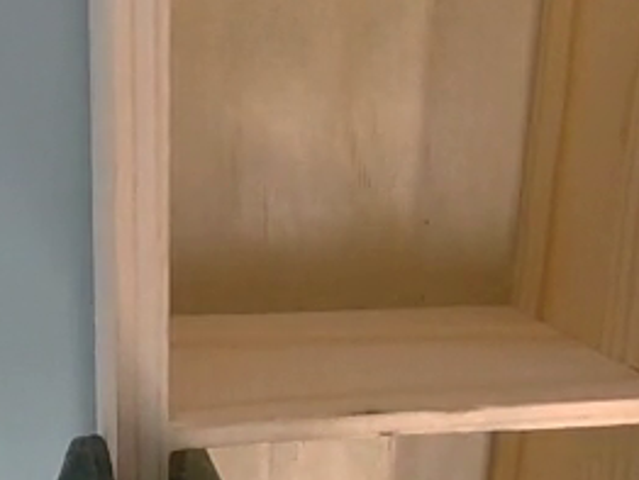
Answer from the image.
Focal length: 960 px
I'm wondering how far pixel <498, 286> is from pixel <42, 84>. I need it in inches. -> 3.6in
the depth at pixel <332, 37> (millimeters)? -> 170mm
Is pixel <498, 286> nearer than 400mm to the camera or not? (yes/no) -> yes
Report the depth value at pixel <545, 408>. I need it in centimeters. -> 14.1cm
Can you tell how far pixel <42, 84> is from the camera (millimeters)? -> 157mm
